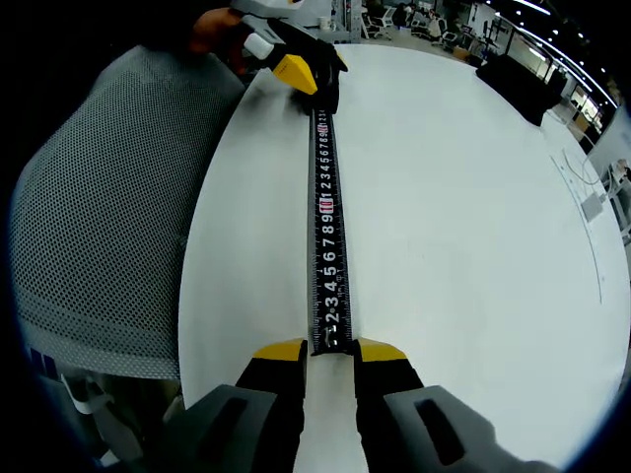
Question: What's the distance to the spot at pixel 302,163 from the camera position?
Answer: 18.7 cm.

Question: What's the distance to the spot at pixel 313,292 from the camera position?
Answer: 12.6 cm.

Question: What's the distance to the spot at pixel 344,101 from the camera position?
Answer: 23.1 cm.

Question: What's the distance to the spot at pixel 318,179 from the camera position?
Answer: 16.4 cm.

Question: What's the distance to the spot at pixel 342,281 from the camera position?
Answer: 12.9 cm.

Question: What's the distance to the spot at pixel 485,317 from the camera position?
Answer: 11.9 cm.

